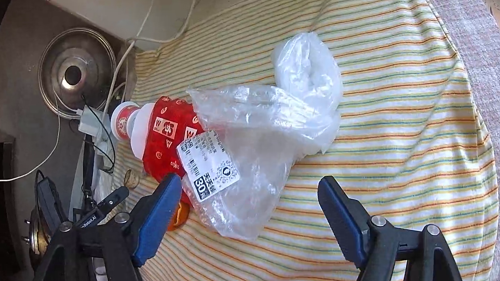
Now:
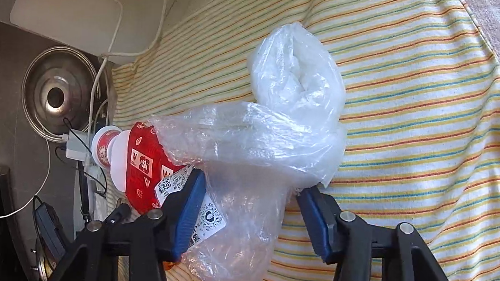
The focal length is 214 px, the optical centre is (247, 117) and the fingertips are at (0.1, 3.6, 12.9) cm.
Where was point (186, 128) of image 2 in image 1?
[222, 100]
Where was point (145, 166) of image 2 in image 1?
[169, 130]
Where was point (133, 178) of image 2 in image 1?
[153, 142]
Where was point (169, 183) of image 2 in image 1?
[191, 143]
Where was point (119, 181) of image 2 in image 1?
[138, 147]
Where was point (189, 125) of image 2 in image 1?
[225, 98]
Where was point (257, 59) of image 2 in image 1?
[281, 56]
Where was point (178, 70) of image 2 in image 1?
[200, 59]
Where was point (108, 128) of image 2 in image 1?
[128, 104]
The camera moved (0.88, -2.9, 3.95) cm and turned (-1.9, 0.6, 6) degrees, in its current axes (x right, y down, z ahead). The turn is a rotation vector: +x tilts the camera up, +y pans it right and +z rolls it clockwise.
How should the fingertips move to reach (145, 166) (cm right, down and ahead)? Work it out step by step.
Match in image 1: (169, 130)
Lens distortion: too large to triangulate
Depth by eye ≈ 17.2 cm
Right of the camera ≈ -9.0 cm
Down from the camera ≈ 4.4 cm
From the fingertips = (right, down, depth) - fingertips = (-9.0, 4.4, 17.2) - (0.1, 3.6, 12.9) = (-9.1, 0.8, 4.3) cm
Is that point where the fingertips would close? no
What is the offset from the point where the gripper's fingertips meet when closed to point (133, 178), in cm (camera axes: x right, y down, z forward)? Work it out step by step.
Match in image 1: (153, 142)
Lens distortion: too large to triangulate
Depth by eye ≈ 18.9 cm
Right of the camera ≈ -11.6 cm
Down from the camera ≈ 6.3 cm
From the fingertips = (right, down, depth) - fingertips = (-11.6, 6.3, 18.9) - (0.1, 3.6, 12.9) = (-11.7, 2.7, 6.0) cm
Is that point where the fingertips would close? no
